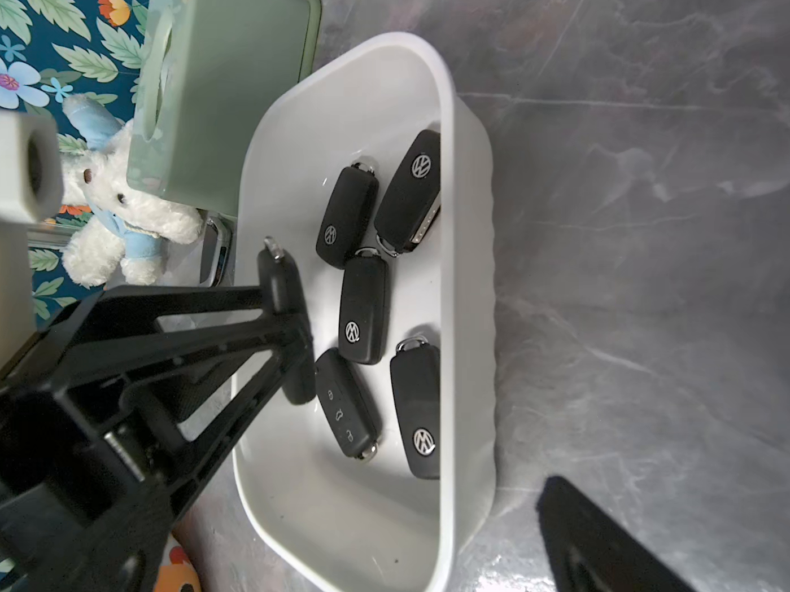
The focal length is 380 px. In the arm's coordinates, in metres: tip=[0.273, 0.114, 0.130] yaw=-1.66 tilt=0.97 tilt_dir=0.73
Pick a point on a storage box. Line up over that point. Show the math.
Storage box: pixel (340, 514)
Where the gripper would land: (458, 454)
Gap right in the picture ≈ -0.103 m
Gap up in the picture ≈ -0.060 m
Picture right, in the arm's axes = (cos(yaw), sin(yaw)) = (cos(-1.66), sin(-1.66)) = (-0.089, -0.996)
Picture up, in the arm's axes = (-sin(yaw), cos(yaw)) = (0.996, -0.089)
Move = gap right × picture right + gap up × picture up = -0.103 × (-0.089, -0.996) + (-0.060) × (0.996, -0.089) = (-0.051, 0.108) m
Goal = tip + move = (0.273, 0.114) + (-0.051, 0.108) = (0.222, 0.222) m
Distance to move = √((-0.051)² + 0.108²) = 0.119 m
Lined up already (within 0.02 m)? 0.119 ≥ 0.02, so no
